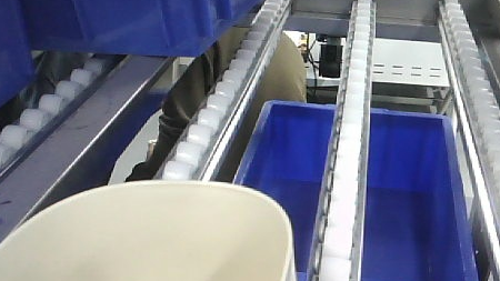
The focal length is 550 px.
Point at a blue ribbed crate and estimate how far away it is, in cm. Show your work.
Position in the image: (111, 13)
Opposite edges: (25, 14), (243, 14)
Apparent size = 243 − 25 = 218 px
Actual size ≈ 25.8 cm
Distance = focal length × actual size ÷ apparent size = 550 × 25.8 ÷ 218 = 65.1 cm
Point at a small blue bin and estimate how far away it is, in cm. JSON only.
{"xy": [419, 274], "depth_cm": 89.0}
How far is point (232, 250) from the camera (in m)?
0.290
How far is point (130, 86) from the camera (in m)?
0.577
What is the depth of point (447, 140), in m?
0.982
